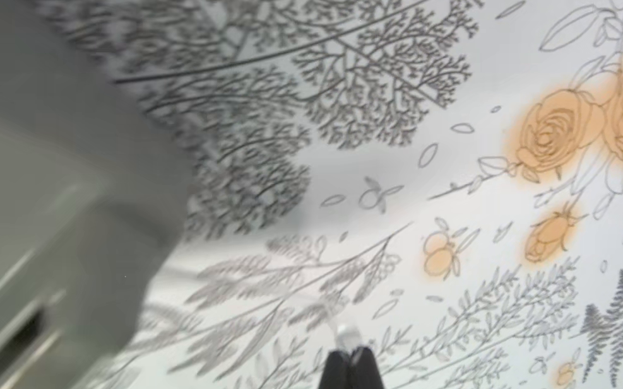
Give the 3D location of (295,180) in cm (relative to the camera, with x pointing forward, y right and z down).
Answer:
(10.9, -0.3, -0.4)

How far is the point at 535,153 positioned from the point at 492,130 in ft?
0.067

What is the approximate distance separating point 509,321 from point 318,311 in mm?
80

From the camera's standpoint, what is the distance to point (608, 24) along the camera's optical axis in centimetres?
11.4

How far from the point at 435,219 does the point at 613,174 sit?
0.072 metres

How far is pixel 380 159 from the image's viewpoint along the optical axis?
0.114 meters

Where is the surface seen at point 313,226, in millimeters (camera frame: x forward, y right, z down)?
(117, 1, 7)

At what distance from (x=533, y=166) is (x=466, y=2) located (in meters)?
0.058

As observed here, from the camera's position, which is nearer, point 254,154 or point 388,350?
point 254,154

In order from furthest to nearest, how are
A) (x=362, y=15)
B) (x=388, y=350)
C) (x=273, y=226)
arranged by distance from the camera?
(x=388, y=350), (x=273, y=226), (x=362, y=15)

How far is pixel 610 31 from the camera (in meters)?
0.115

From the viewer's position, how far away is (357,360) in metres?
0.093

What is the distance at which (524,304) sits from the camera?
161mm

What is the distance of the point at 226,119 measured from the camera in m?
0.097

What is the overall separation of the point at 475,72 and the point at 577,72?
0.121ft

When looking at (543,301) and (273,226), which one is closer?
(273,226)

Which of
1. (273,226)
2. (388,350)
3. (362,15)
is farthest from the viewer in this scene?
(388,350)

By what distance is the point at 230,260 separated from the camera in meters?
0.115

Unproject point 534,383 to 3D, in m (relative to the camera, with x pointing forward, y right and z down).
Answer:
(0.187, 0.097, 0.075)

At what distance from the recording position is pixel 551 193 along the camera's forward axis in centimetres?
13.9

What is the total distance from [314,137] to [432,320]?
3.16 inches

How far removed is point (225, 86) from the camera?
0.306ft
